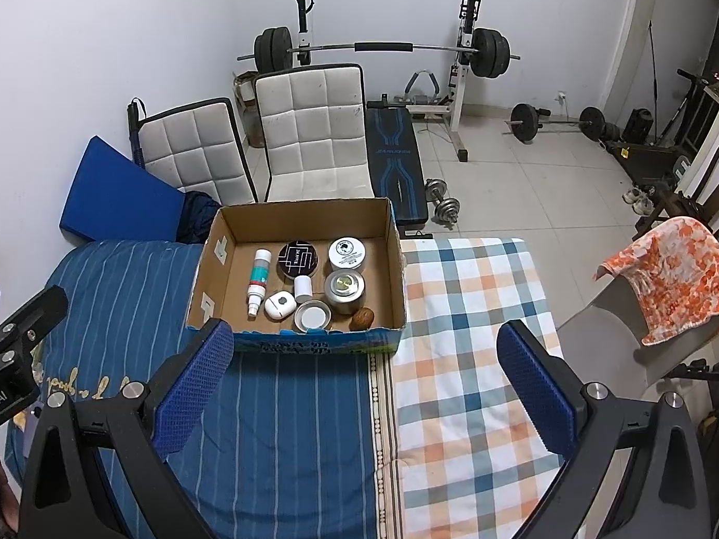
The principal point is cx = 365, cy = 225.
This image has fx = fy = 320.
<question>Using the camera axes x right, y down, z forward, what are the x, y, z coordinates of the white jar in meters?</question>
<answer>(-0.030, 0.044, 0.586)</answer>
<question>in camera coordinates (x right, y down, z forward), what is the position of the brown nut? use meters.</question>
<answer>(-0.002, 0.151, 0.517)</answer>
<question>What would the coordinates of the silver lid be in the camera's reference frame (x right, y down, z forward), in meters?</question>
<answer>(-0.089, 0.148, 0.530)</answer>
